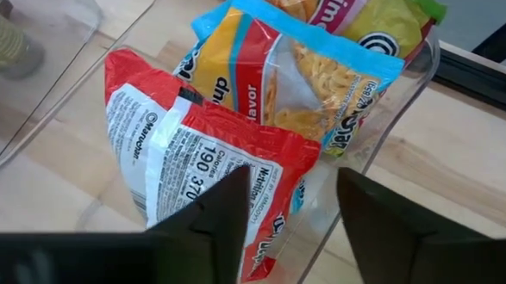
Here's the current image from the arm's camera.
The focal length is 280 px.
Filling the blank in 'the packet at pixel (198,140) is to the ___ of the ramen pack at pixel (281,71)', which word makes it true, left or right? left
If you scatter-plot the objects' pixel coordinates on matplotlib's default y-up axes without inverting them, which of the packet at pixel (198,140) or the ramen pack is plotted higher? the packet
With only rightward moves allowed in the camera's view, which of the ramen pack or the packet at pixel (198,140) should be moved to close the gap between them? the packet
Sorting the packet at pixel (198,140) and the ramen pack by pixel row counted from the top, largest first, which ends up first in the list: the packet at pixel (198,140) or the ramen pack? the packet
